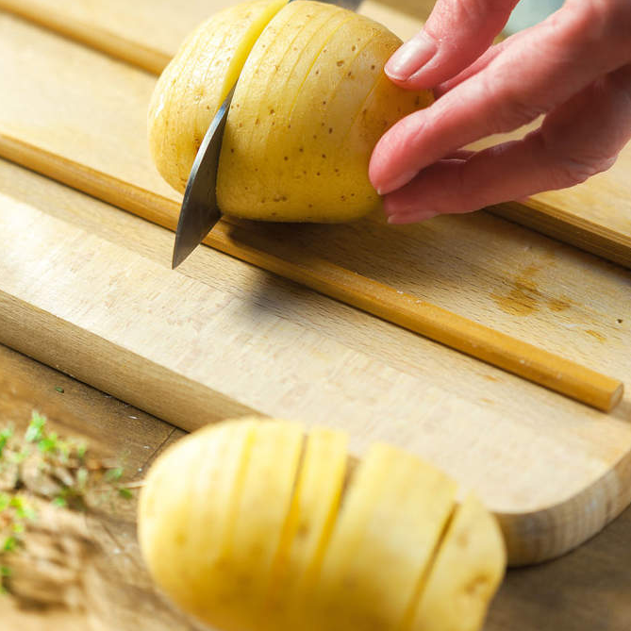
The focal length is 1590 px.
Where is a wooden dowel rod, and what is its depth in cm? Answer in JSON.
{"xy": [615, 247], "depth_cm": 48.5}
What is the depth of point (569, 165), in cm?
45.8
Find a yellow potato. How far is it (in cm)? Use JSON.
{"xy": [320, 547], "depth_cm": 36.8}
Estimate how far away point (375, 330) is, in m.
0.462
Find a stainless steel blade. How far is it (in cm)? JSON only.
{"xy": [201, 190], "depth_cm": 46.3}
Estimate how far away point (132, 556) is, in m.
0.418
